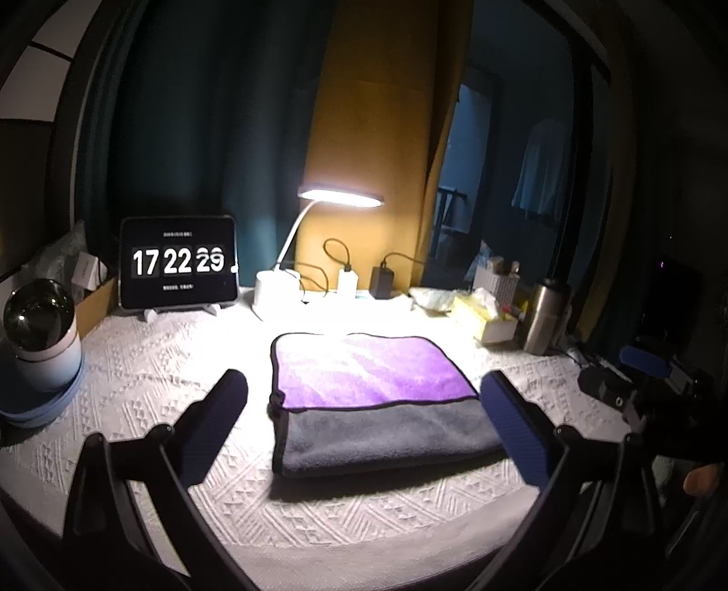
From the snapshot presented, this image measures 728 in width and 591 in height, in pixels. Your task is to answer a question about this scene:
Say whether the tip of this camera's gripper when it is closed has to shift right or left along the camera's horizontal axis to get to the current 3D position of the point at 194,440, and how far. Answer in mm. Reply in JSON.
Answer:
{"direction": "left", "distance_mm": 52}

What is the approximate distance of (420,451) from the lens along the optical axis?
259mm

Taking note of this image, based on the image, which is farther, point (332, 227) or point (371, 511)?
point (332, 227)

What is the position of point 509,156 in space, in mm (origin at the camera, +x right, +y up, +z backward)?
(1245, 1165, -1917)

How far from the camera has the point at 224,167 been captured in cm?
49.5

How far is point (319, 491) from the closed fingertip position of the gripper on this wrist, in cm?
18.3

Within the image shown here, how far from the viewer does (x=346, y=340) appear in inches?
19.32

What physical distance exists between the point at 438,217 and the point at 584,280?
66.42 inches

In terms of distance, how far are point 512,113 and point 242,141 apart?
236.2 cm

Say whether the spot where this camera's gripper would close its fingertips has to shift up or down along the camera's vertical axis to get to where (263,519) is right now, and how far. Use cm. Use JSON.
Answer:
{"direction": "down", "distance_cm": 16.5}

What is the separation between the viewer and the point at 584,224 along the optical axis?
3.265 feet

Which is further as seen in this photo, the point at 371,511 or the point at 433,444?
the point at 433,444

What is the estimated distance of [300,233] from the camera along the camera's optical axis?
0.600 meters

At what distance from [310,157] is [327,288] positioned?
0.297 m

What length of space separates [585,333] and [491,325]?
2.922 ft

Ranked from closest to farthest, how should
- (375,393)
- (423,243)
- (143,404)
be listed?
(143,404) < (375,393) < (423,243)

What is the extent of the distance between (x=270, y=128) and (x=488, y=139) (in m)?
2.356

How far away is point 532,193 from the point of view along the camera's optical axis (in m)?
1.724

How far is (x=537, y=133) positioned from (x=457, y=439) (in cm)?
225.8

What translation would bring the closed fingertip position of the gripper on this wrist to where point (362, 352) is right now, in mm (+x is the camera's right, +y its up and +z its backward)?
(1, -64, -331)

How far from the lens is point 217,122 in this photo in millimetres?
454

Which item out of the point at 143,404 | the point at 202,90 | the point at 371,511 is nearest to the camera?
the point at 371,511

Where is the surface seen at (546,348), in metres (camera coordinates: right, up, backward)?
(0.413, -0.123, -0.520)

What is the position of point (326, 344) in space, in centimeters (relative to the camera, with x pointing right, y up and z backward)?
(-6.0, -8.6, -46.7)

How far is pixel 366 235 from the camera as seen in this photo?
62.2 centimetres

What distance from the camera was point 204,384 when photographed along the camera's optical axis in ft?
1.032

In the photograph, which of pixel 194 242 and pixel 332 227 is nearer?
pixel 194 242
